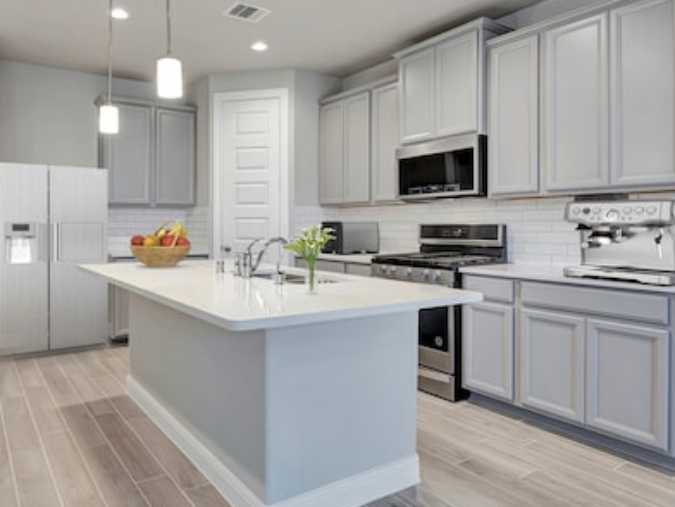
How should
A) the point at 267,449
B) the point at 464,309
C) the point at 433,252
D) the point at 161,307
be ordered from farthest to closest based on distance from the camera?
the point at 433,252
the point at 464,309
the point at 161,307
the point at 267,449

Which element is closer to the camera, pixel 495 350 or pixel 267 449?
pixel 267 449

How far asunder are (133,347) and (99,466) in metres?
1.05

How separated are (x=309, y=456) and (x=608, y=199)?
2.32 meters

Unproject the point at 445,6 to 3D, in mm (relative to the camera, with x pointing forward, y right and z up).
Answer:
(3588, 722, 1703)

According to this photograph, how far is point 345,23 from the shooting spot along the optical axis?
3.86 meters

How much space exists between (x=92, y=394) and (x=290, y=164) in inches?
106

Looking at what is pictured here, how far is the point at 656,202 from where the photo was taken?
2.82m

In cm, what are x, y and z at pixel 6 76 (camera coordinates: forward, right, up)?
(437, -312, 166)

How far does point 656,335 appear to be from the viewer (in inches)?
106

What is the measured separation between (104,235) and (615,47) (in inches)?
158

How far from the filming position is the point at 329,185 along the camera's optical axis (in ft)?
16.5

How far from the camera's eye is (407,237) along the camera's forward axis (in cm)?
468

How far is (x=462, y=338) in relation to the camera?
3.54 metres

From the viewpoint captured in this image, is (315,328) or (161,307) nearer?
(315,328)

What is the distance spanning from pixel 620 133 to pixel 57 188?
13.5 ft

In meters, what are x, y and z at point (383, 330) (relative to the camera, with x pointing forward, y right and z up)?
(2.28, 0.18, -0.32)

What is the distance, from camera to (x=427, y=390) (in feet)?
12.2

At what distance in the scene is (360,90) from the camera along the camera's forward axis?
466cm

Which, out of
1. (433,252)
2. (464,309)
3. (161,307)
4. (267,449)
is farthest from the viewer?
(433,252)

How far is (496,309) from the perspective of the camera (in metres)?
3.32

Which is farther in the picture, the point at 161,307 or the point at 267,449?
the point at 161,307

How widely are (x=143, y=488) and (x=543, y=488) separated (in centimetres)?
175
